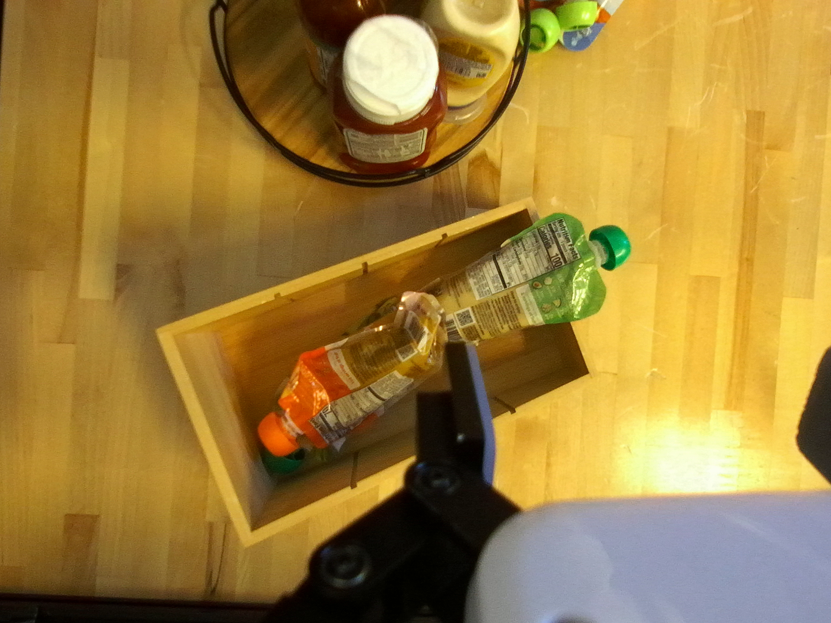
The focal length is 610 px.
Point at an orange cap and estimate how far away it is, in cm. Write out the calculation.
Location: (279, 442)
Edges: (263, 418), (287, 454)
Span in the image = sqrt((287 - 263)**2 + (454 - 418)**2) = 43 px
Actual span ~ 3.1 cm
Depth = focal length * actual span / span in the image = 610 * 3.1 / 43 = 44.0 cm
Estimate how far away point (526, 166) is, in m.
0.510
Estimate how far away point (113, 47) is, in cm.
48.9
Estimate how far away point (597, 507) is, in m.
0.080
